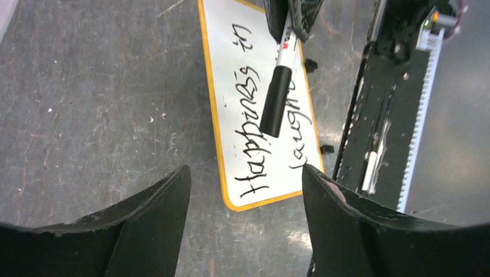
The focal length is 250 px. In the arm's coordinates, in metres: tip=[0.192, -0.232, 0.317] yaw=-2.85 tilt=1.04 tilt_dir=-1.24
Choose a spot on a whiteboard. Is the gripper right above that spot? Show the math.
Whiteboard: at (262, 160)
Where the gripper would land: (256, 174)
Error right in the picture: about 0.009 m
Error up in the picture: about 0.019 m
Picture right, in the arm's axes = (cos(yaw), sin(yaw)) = (cos(-2.85), sin(-2.85)) = (-0.958, -0.287)
Picture up, in the arm's axes = (-sin(yaw), cos(yaw)) = (0.287, -0.958)
Move = error right * picture right + error up * picture up = 0.009 * (-0.958, -0.287) + 0.019 * (0.287, -0.958) = (-0.003, -0.021) m
New position = tip + move = (0.192, -0.232) + (-0.003, -0.021) = (0.189, -0.253) m
Length of the move = sqrt((-0.003)^2 + (-0.021)^2) = 0.021 m
Lined up (within 0.02 m)? 0.021 >= 0.02, so no
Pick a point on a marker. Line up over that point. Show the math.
Marker: at (274, 107)
Where the gripper would land: (256, 174)
Error right in the picture: about 0.018 m
Error up in the picture: about 0.035 m
Picture right, in the arm's axes = (cos(yaw), sin(yaw)) = (cos(-2.85), sin(-2.85)) = (-0.958, -0.287)
Picture up, in the arm's axes = (-sin(yaw), cos(yaw)) = (0.287, -0.958)
Move = error right * picture right + error up * picture up = 0.018 * (-0.958, -0.287) + 0.035 * (0.287, -0.958) = (-0.007, -0.039) m
New position = tip + move = (0.192, -0.232) + (-0.007, -0.039) = (0.185, -0.271) m
Length of the move = sqrt((-0.007)^2 + (-0.039)^2) = 0.040 m
Lined up before moving (within 0.02 m)? 0.040 >= 0.02, so no
